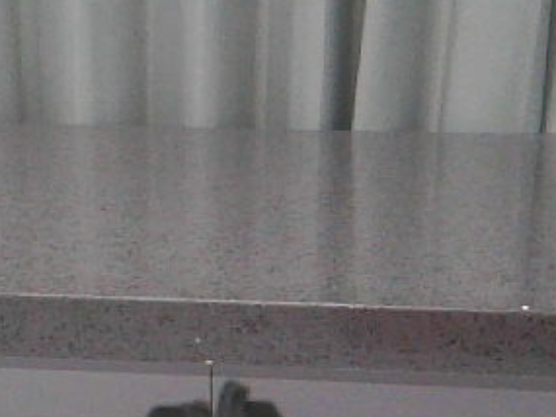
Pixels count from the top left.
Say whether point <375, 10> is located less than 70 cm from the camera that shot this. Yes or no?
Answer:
No.
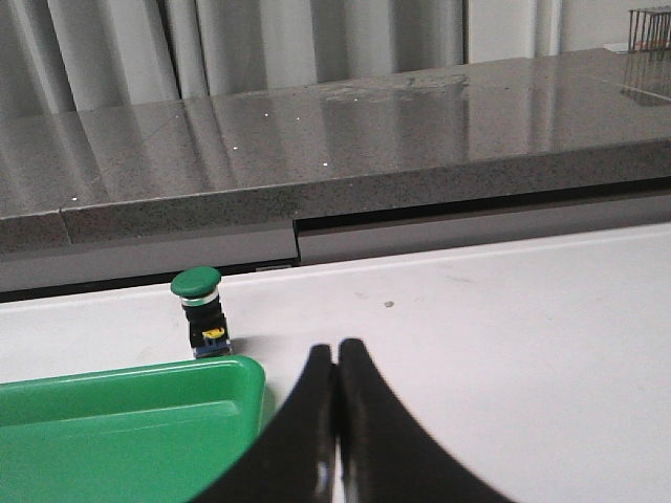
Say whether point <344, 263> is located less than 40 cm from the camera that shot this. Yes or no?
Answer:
No.
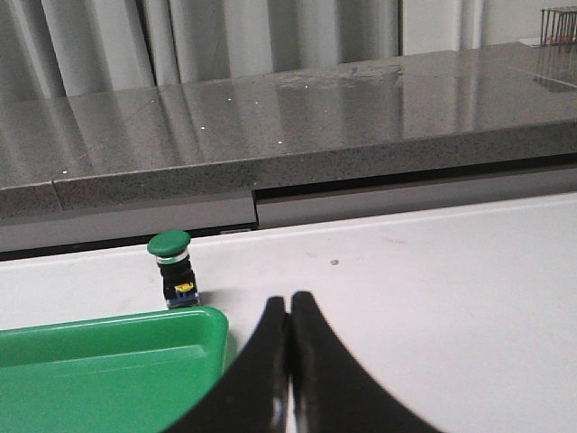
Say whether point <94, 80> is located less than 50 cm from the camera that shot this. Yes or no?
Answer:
No.
